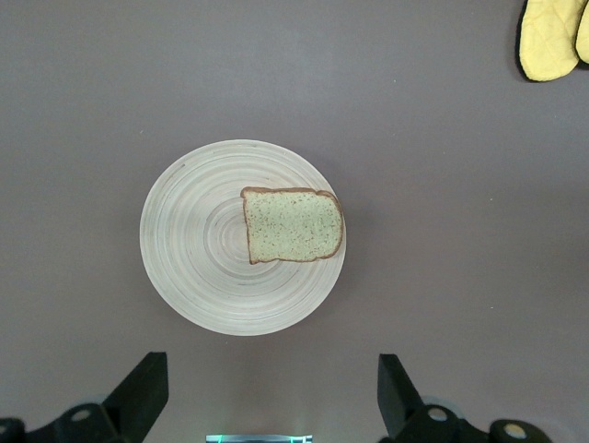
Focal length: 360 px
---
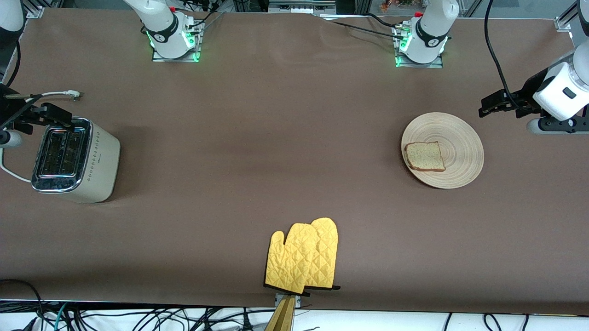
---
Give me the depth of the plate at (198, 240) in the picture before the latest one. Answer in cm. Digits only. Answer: 54.4
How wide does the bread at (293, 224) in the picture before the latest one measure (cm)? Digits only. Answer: 14.1
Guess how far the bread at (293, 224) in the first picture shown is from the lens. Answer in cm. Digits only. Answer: 51.6
